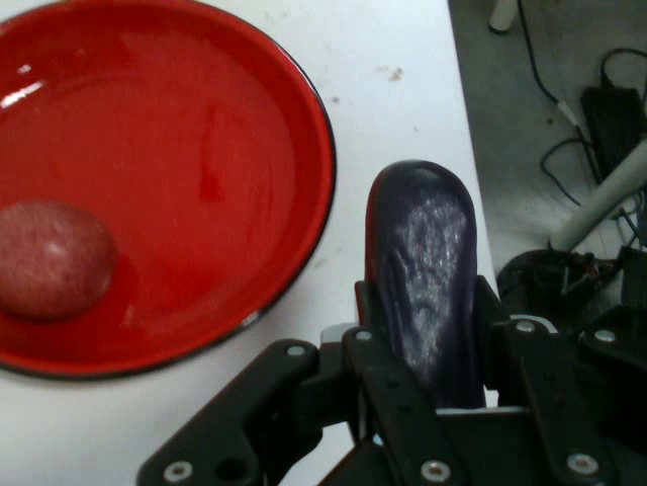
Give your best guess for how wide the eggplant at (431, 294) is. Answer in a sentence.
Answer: I'd estimate 3.1 cm.
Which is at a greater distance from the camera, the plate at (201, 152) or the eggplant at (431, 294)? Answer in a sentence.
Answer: The more distant is the plate.
